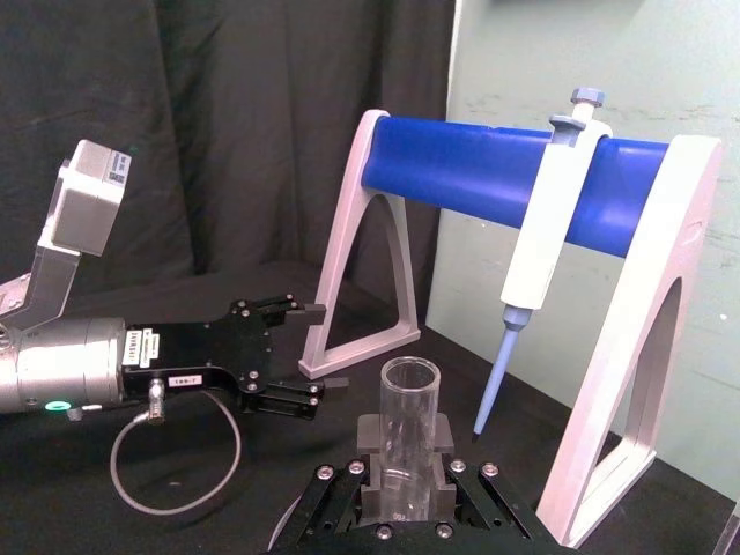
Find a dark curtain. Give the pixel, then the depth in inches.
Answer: <230, 138>, 28.4 inches
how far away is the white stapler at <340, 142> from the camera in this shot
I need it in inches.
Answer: not in this picture
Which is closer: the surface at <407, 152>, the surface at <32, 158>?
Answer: the surface at <407, 152>
